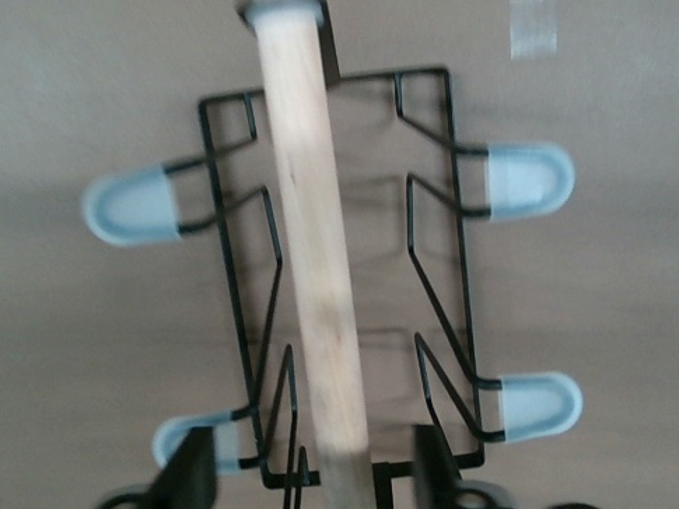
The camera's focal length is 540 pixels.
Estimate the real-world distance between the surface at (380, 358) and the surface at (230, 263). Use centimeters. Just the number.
10.1
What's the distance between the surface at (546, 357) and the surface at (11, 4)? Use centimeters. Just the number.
34.7
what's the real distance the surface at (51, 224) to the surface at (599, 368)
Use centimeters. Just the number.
32.3
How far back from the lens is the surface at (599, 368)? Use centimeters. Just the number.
31.2
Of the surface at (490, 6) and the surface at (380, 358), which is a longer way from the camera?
surface at (380, 358)
